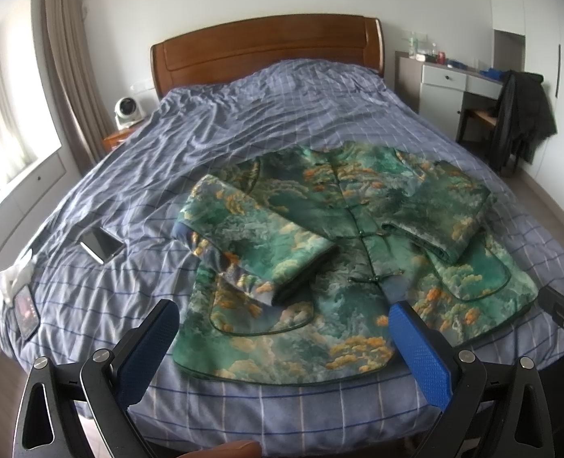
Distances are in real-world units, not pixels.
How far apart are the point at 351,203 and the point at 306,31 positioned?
1.75 meters

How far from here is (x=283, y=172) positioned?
2.029 ft

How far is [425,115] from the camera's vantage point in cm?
156.1

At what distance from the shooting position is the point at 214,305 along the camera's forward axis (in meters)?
0.33

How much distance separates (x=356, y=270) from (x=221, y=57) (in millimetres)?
1945

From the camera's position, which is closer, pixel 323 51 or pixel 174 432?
pixel 174 432

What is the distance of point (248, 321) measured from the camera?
312 millimetres

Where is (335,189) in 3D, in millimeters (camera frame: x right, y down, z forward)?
(119, -88, 552)

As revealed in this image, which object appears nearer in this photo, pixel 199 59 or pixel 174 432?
pixel 174 432

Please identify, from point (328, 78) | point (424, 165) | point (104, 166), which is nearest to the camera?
point (424, 165)

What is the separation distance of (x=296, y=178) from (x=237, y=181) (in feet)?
0.46

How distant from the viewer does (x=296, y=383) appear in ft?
0.82

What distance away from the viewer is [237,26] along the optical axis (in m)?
1.44

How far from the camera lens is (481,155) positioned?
1743 mm

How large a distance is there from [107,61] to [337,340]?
9.021 ft

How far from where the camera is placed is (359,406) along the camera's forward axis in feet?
0.80

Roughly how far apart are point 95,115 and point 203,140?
185.0 cm

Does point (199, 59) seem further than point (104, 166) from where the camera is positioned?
Yes

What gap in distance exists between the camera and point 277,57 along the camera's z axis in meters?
1.59

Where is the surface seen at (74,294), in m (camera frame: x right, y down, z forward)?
(-0.440, 0.136, 0.384)

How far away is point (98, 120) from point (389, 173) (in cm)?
254.4

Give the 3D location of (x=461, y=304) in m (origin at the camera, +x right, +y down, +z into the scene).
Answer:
(0.255, 0.106, 0.279)

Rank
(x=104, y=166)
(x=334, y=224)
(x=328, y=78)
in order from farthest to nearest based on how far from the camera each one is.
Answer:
(x=328, y=78), (x=104, y=166), (x=334, y=224)
